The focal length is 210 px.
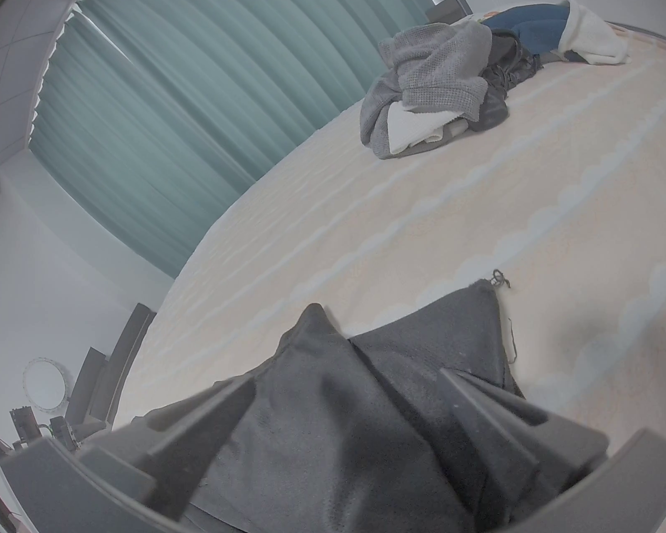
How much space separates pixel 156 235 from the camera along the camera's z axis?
1.778 meters

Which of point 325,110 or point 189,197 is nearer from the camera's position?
point 325,110

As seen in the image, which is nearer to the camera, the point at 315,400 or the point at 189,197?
the point at 315,400

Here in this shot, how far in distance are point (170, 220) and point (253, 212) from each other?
168.5cm

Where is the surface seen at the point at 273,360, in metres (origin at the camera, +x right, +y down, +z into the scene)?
(-0.044, 0.070, 0.149)

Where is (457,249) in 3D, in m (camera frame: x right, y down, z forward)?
(0.081, -0.011, 0.127)

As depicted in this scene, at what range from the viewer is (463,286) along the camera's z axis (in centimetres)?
11.0

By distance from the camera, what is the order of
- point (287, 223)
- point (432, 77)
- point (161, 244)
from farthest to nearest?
1. point (161, 244)
2. point (287, 223)
3. point (432, 77)

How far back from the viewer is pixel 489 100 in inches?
6.24

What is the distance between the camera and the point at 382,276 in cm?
15.5

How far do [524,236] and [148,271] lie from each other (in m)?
2.841

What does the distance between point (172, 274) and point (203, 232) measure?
2.763 ft

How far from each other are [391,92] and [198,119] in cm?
154.0

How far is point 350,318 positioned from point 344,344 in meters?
0.029

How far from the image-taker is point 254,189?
1.019 meters

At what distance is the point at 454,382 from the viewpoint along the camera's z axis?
0.074m

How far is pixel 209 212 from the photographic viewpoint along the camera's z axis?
1673 millimetres

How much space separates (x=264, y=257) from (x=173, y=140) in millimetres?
1656

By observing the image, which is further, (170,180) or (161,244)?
(161,244)

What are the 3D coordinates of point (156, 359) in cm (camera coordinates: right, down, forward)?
(-47.0, 24.4, 45.1)

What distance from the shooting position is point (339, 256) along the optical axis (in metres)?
0.203

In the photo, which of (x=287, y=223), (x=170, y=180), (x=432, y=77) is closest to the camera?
(x=432, y=77)

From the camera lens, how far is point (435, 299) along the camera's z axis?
117mm
